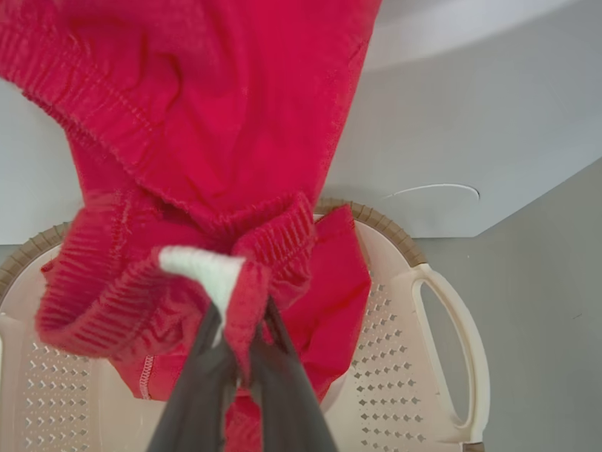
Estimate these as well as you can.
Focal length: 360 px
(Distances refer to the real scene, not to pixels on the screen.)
Distance from the spot at (336, 335) to the spot at (410, 130)?
=> 0.153 m
Distance from the spot at (525, 29) to the spot at (500, 395)?
=> 0.347 m
Distance from the spot at (513, 411) to the spot at (589, 442)?
=> 0.086 m
Is the distance from the camera to the spot at (410, 130) smaller than the distance from the camera to the spot at (513, 411)? (yes/no)
=> Yes
distance from camera to the spot at (500, 395)?
=> 0.382 m
